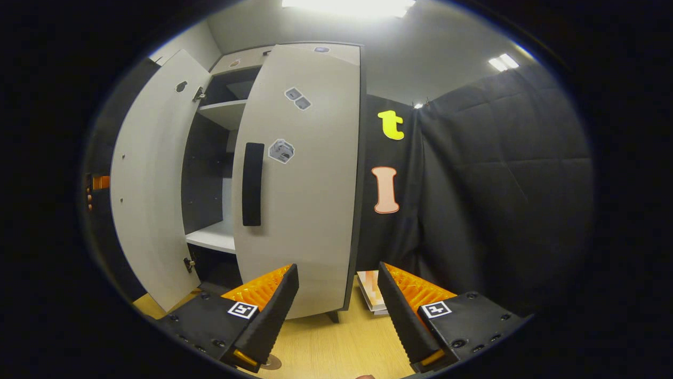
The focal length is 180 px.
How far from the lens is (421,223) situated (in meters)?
0.936

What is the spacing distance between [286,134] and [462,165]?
2.755 feet

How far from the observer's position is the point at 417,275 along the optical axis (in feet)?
2.797

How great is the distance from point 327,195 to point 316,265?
7.05 inches

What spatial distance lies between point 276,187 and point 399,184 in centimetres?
82.8

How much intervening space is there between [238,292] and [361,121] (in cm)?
40.0

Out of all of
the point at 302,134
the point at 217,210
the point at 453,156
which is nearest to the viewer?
the point at 302,134

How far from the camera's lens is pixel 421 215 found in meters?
0.948

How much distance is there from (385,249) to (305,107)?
3.041ft

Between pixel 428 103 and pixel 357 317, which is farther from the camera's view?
pixel 428 103

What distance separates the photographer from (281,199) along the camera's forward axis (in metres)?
0.311

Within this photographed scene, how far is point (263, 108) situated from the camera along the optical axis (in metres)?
0.289

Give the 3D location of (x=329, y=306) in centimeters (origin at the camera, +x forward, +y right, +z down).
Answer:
(35.3, -1.8, 35.6)

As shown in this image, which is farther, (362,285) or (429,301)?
(362,285)

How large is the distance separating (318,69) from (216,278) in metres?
0.851

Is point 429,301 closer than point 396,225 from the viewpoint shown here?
Yes

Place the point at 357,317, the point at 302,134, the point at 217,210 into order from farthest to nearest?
the point at 217,210 → the point at 357,317 → the point at 302,134

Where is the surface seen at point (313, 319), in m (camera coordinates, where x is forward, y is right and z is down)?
(0.421, -0.082, 0.513)

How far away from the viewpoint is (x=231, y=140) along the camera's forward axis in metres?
0.574

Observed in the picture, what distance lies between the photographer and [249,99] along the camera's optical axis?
0.279 metres

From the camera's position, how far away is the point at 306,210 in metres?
0.329

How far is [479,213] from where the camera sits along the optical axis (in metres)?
0.570

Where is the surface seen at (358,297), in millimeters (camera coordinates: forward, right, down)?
(586, 95, 521)
